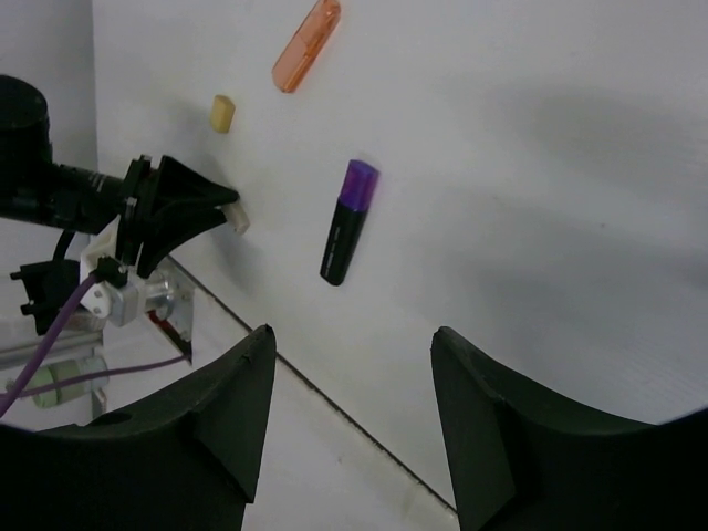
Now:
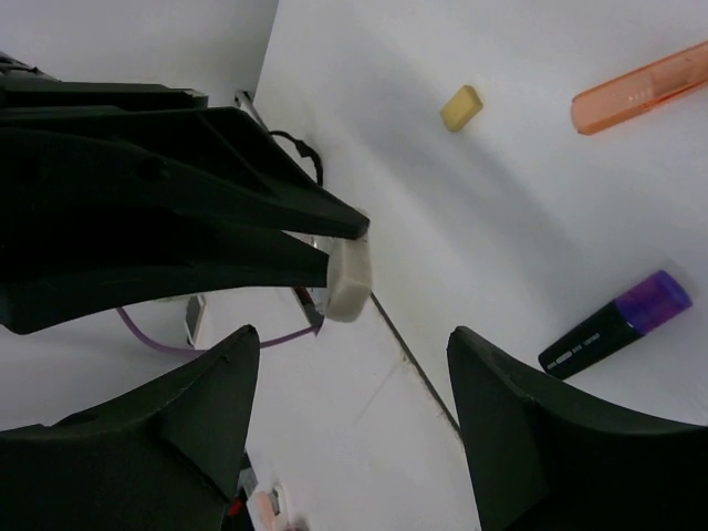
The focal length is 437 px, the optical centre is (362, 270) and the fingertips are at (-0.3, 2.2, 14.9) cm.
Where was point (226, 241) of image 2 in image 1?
out of view
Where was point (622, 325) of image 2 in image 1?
[350, 213]
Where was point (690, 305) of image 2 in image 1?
[379, 173]
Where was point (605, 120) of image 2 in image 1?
[295, 77]
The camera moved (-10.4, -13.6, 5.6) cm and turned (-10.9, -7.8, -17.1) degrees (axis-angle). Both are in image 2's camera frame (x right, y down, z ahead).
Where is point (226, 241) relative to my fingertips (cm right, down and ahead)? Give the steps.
In image 1: out of view, so can't triangulate
Depth ≈ 17.7 cm
Right of the camera = (x - centre x) × depth / focal length = (226 - 362) × 17.7 / 437 = -5.5 cm
Down from the camera = (y - centre y) × depth / focal length = (241 - 270) × 17.7 / 437 = -1.2 cm
Offset = (right, down, depth) - fingertips = (-5.5, -1.2, 17.7) - (-0.3, 2.2, 14.9) = (-5.2, -3.4, 2.8) cm
Between the fingers? no
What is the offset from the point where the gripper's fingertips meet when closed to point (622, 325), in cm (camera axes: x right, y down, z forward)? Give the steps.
In image 1: (350, 213)
Lens distortion: small
Corrected for the turn = (350, 213) rotated by (10.9, 7.8, 17.1) degrees = (441, 134)
Disparity in y = 134 - 325 = -191 px
Pixels from centre = 134 - 270 = -136 px
Depth = (focal length × move down - pixels from centre × move ahead) / disparity = (437 × (-13.6) - (-136) × 5.6) / (-191) = (-5943.2 - (-761.6)) / (-191) = -5181.6 / (-191) = 27.1 cm
Right of the camera ≈ 16.3 cm
Down from the camera ≈ 3.4 cm
Offset = (right, down, depth) - fingertips = (16.3, 3.4, 27.1) - (-0.3, 2.2, 14.9) = (16.6, 1.2, 12.2) cm
Between the fingers? no
